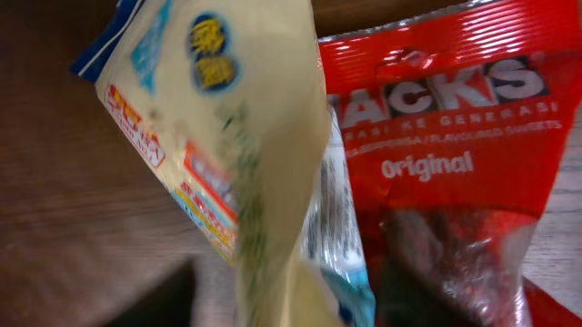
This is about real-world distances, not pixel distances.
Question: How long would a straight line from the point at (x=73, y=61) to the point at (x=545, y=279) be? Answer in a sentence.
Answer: I'd say 27.0 cm.

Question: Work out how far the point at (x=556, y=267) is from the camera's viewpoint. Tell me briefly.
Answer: About 14.4 cm.

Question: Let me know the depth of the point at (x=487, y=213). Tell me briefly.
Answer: Somewhere near 8.9 cm.

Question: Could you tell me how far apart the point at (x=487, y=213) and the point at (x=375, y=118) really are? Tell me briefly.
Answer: Around 4.7 cm, point to point.

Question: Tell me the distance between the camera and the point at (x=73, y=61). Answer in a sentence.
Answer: Its depth is about 15.8 cm.

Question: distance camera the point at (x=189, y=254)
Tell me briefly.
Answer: Looks like 18.5 cm.

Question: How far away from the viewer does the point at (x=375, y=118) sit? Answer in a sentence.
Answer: The point at (x=375, y=118) sits about 10.7 cm away.

